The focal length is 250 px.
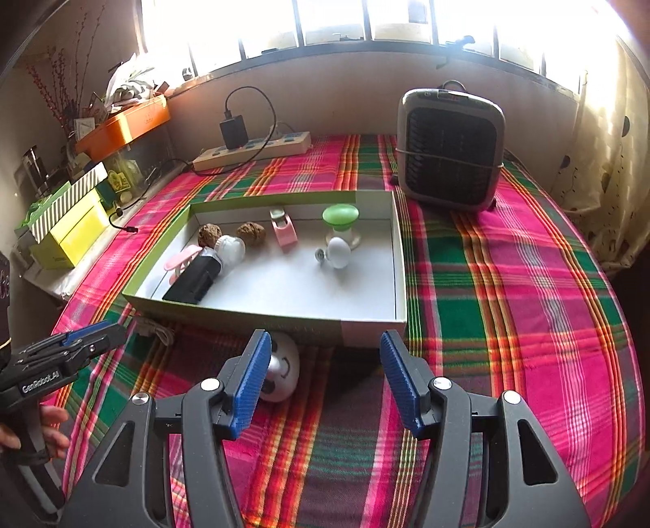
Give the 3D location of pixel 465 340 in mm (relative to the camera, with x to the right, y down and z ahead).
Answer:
(102, 49, 154)

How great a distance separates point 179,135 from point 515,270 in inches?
29.70

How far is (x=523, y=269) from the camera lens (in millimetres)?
188

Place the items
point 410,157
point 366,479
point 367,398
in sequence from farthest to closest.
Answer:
1. point 410,157
2. point 367,398
3. point 366,479

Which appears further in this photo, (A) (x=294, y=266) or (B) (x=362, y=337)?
(A) (x=294, y=266)

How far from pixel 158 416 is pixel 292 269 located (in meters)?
0.173

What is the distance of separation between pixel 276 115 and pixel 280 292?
18.49 inches

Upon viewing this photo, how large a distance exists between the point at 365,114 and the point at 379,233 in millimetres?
371

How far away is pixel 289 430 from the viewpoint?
13.1 centimetres

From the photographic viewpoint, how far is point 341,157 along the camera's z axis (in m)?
0.398

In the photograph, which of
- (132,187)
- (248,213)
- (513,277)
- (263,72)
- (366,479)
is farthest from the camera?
(132,187)

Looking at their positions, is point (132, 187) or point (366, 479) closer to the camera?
point (366, 479)

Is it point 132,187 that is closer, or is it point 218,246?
point 218,246

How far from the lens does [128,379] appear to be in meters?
0.158

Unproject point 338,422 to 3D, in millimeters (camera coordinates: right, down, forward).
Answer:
(9, 91, 132)

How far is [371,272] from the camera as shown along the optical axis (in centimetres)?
20.8

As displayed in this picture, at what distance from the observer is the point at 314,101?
1.472 feet

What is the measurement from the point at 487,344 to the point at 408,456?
9.7 cm

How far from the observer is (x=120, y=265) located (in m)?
0.278

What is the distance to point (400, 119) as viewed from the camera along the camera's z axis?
0.726ft

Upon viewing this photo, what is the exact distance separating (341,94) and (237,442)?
1.896 ft

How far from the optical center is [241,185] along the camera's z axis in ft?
1.202

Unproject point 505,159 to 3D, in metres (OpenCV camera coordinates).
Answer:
(0.380, -0.237, 0.378)
